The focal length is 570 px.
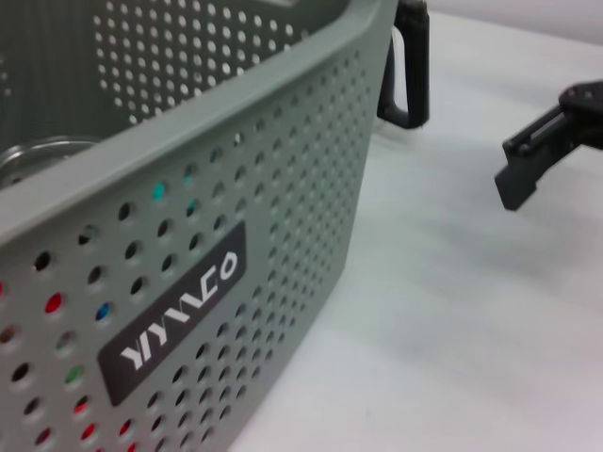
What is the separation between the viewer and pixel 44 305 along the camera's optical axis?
0.361 ft

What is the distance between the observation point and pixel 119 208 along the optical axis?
0.12 metres

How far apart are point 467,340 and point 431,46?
45.6 cm

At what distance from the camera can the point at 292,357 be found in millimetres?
270

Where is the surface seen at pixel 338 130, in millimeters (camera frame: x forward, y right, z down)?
(217, 16, -38)

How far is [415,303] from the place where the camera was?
0.31 meters

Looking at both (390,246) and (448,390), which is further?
(390,246)

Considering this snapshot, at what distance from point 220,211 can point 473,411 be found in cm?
16.5

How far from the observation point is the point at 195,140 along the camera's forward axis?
133 mm

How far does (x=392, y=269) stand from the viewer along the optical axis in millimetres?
329

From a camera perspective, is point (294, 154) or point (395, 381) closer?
point (294, 154)

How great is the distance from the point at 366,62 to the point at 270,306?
3.93 inches

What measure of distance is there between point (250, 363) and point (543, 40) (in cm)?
64.8

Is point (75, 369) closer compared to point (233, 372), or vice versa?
point (75, 369)

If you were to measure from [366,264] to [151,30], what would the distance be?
0.608 ft

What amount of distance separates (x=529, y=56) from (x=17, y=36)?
1.733 feet

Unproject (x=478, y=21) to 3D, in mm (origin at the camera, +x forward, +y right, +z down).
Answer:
(747, 236, -270)

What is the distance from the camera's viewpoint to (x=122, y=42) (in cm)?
35.0

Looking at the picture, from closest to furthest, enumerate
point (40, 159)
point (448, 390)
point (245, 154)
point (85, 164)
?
point (85, 164) → point (245, 154) → point (448, 390) → point (40, 159)

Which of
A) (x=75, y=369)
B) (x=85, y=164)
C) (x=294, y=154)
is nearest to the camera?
(x=85, y=164)

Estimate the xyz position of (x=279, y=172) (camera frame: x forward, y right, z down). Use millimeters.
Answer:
(178, -5, -18)

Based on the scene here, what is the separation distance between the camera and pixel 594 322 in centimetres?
30.6

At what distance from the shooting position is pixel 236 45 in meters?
0.32
